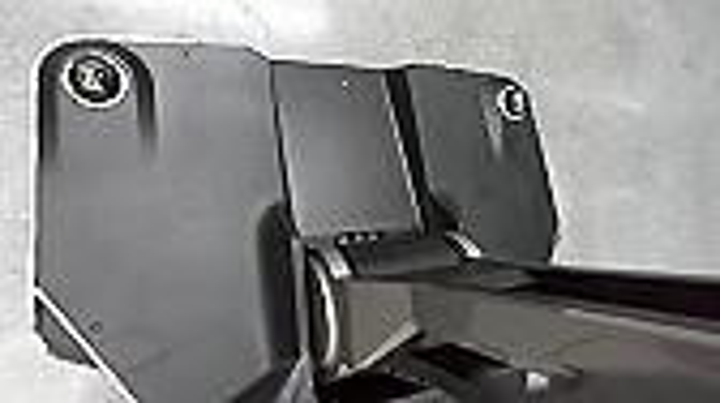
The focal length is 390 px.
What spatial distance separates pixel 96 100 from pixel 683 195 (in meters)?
1.605

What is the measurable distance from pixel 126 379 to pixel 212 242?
13.9 cm

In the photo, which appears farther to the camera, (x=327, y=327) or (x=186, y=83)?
(x=186, y=83)

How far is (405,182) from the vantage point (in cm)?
53.4

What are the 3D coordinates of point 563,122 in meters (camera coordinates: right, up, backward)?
(0.565, 0.219, -1.079)

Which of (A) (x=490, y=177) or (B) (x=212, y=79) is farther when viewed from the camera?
(A) (x=490, y=177)

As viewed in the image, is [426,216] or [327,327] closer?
[327,327]

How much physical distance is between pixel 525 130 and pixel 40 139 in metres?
0.606

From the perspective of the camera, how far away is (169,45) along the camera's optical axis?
420 millimetres

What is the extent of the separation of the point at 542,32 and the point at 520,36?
8.6 centimetres

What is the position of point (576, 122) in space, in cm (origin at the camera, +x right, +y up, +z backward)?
(61.2, 22.4, -110.0)

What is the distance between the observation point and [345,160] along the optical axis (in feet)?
1.683

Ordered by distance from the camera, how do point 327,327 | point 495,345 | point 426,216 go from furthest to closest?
point 426,216, point 327,327, point 495,345

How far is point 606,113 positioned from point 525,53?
34.1cm

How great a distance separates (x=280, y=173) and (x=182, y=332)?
0.188 meters

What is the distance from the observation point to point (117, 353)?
0.347 metres

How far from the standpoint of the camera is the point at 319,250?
1.229 feet

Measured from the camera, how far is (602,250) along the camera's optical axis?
1094 mm

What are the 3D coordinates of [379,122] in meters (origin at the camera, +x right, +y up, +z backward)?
(0.028, 0.112, -0.552)

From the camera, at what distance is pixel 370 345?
1.029ft

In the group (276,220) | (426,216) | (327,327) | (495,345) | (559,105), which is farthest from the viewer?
(559,105)

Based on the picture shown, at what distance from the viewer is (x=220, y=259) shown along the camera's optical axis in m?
0.392

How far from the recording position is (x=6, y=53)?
586mm
